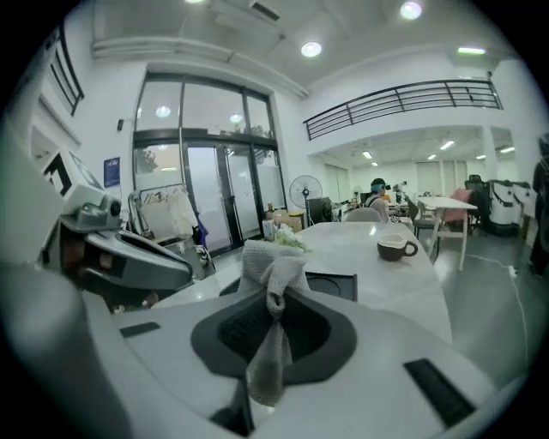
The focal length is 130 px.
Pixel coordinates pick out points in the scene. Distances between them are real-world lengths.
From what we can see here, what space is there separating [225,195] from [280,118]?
2.779 metres

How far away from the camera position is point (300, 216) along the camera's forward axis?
10.972 feet

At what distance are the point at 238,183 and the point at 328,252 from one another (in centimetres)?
286.0

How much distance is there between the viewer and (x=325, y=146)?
138.00 inches

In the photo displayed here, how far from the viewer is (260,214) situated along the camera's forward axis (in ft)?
11.001

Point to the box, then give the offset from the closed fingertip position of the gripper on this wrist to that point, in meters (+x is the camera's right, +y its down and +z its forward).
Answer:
(335, 284), offset (0.123, 0.067, 0.121)

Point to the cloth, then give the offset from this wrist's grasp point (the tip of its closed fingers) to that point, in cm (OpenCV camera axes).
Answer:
[268,261], offset (0.0, -1.8, 0.8)

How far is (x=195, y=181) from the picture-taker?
228.3 cm

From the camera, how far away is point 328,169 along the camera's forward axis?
475.6cm

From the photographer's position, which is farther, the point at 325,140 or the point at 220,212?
the point at 325,140

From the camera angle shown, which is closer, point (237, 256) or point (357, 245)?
point (357, 245)

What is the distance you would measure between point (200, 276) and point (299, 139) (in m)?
4.456

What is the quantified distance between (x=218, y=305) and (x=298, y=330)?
2.35 inches

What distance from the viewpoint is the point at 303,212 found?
348.7cm

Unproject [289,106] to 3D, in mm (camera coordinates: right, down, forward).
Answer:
(426, -3773, 3364)

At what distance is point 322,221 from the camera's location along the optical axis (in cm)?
344.2

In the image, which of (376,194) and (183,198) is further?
(183,198)

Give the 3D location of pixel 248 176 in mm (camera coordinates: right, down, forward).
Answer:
(-697, -1163, 3083)

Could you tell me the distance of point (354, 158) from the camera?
4.174m
